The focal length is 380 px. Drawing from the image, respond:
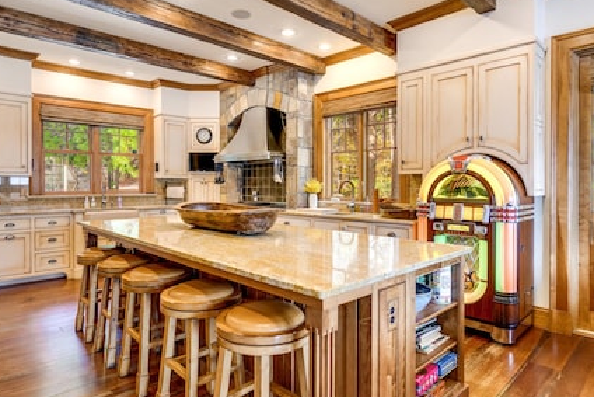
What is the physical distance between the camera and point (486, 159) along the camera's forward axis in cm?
317

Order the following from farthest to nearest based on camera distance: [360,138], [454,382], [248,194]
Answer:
[248,194] > [360,138] > [454,382]

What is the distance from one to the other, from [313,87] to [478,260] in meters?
3.14

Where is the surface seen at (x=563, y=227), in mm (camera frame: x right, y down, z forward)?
(2209, 244, 3211)

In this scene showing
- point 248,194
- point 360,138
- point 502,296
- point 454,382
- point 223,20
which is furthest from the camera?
point 248,194

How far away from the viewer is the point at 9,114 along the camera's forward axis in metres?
4.64

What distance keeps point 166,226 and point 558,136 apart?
10.6ft

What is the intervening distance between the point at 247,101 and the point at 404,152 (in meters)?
2.92

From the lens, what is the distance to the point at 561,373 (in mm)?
2513

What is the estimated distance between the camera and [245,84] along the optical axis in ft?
19.2

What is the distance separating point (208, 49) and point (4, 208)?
3261mm

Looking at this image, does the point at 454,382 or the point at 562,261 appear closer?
the point at 454,382

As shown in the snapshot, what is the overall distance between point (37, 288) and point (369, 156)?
428 centimetres

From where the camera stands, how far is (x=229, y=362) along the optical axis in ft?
5.19

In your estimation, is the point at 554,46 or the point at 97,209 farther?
the point at 97,209

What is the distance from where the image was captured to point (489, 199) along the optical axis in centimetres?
299

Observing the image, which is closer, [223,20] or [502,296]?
[502,296]

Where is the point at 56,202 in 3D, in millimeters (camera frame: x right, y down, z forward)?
(-3413, 61, 5431)

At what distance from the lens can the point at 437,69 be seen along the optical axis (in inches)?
144

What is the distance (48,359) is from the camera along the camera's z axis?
265cm

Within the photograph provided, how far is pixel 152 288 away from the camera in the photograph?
2167mm

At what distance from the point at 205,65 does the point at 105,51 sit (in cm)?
132

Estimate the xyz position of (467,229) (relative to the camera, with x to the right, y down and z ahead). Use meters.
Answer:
(1.36, 0.25, 3.09)
